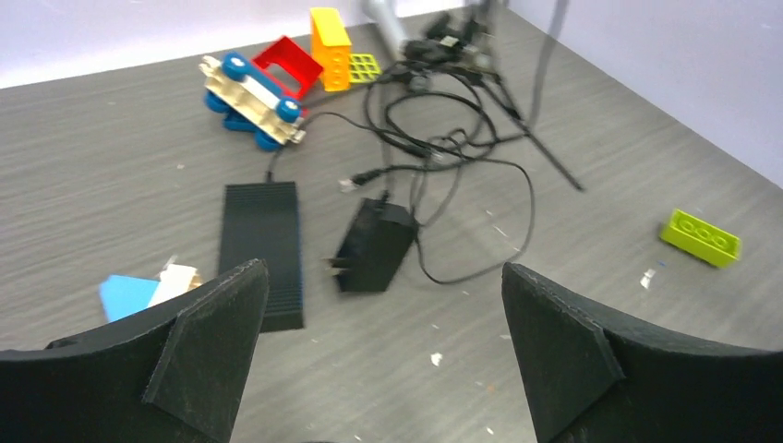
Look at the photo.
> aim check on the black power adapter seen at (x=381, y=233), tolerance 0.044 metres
nope
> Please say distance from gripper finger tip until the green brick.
about 0.402 metres
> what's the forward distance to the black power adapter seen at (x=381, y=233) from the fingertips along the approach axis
about 0.105 metres
